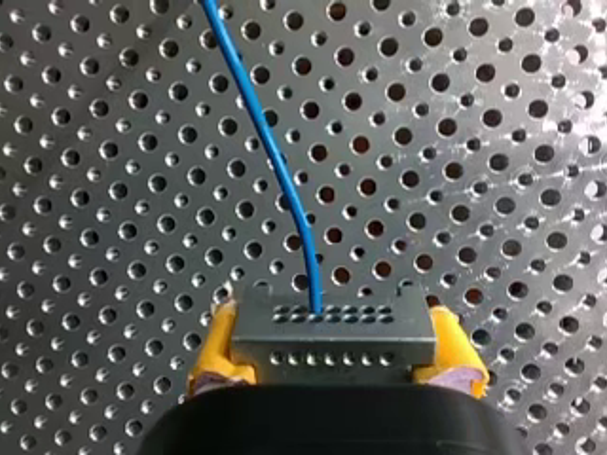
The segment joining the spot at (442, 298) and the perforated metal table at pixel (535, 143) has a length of 83 mm.
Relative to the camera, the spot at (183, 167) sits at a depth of 280 mm.
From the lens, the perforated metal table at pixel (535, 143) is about 256 mm away.
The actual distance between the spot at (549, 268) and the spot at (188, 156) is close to 178 mm.
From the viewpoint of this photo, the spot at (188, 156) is 279 mm away.
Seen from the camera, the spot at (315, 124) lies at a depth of 269 mm.
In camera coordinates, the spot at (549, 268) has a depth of 261 mm.
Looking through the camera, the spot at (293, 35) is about 266 mm away.
